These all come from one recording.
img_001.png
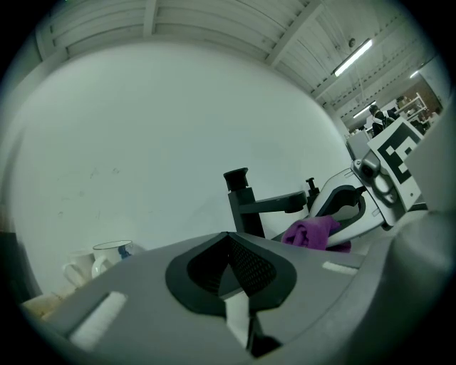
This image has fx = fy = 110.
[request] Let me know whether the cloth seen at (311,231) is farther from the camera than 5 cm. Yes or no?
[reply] Yes
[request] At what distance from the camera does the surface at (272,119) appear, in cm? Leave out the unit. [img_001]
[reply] 46.5
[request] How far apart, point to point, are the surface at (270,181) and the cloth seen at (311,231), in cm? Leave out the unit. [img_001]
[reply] 24.4
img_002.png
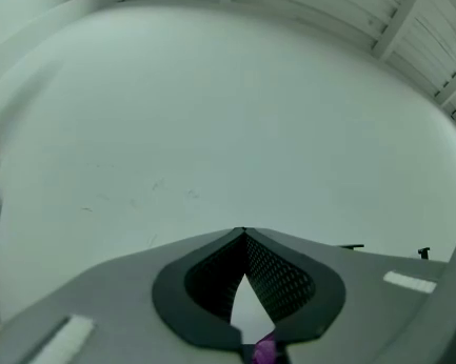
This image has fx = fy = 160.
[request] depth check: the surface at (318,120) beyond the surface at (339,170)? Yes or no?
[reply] Yes
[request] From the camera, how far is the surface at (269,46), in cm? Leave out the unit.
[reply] 57.7
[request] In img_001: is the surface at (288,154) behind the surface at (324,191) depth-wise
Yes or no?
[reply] Yes
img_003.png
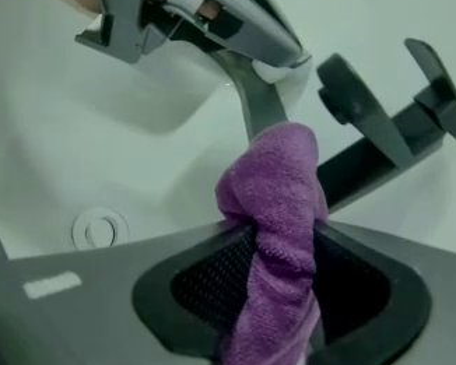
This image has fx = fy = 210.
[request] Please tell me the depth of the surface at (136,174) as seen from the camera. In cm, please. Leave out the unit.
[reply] 27.7
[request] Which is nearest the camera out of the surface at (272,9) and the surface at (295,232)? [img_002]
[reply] surface at (295,232)
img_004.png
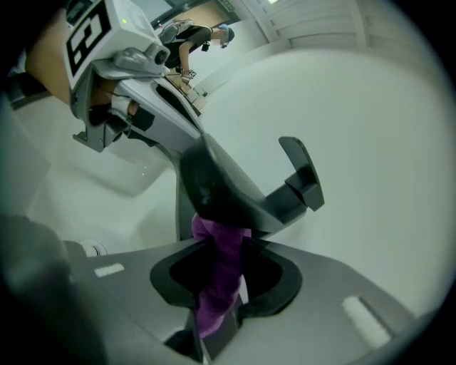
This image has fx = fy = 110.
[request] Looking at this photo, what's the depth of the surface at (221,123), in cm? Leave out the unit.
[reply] 46.2
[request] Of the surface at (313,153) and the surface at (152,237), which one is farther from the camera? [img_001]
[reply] surface at (313,153)
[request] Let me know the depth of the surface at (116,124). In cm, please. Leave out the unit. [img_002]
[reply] 33.6
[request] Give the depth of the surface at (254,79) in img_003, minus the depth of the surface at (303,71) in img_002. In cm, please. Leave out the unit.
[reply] -19.5
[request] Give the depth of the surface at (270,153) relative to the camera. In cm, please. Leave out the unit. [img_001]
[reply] 37.7
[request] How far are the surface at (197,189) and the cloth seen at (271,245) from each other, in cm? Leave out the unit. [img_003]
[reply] 18.5
